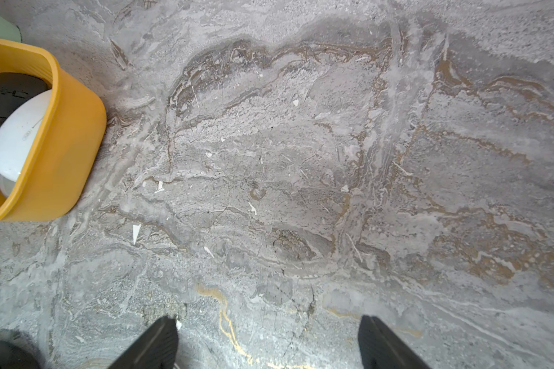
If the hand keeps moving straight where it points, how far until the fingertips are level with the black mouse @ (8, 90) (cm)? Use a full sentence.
Moving straight along its axis, the tool tip reaches the level of the black mouse @ (8, 90) after 24.3 cm.

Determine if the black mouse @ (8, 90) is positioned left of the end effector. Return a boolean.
True

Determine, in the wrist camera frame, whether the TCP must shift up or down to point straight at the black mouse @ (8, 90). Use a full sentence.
To face the black mouse @ (8, 90) head-on, the arm should shift in its camera frame up.

